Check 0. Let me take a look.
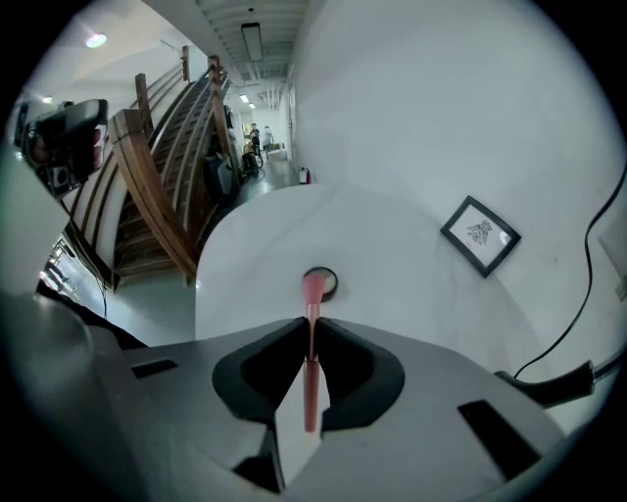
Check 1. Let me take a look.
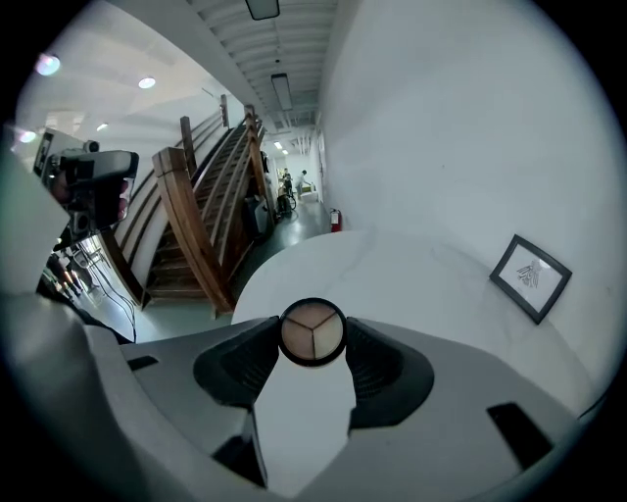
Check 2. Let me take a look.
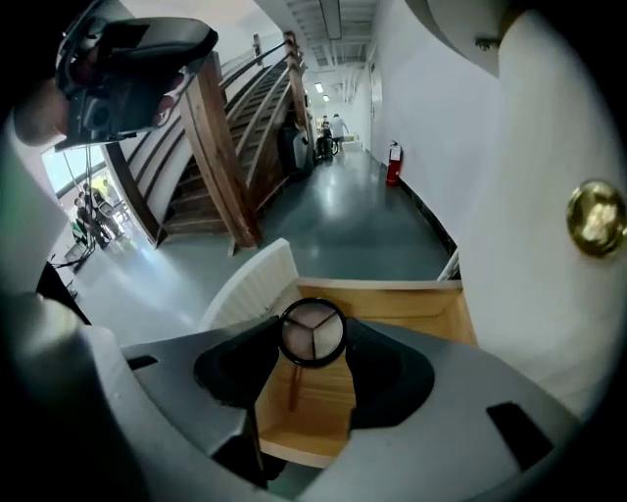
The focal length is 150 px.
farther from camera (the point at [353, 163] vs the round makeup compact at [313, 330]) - The point at [353, 163].
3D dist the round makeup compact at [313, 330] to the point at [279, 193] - 63 inches.
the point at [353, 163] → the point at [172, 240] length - 115 inches.
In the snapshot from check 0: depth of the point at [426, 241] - 11 inches.
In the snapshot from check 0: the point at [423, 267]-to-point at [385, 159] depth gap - 10 inches.
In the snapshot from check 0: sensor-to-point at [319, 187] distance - 19 inches.
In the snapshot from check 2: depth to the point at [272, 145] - 53 inches.
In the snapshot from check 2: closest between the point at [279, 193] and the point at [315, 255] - The point at [315, 255].
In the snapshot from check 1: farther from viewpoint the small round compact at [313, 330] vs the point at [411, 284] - The point at [411, 284].
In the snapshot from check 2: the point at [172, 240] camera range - 47 inches.
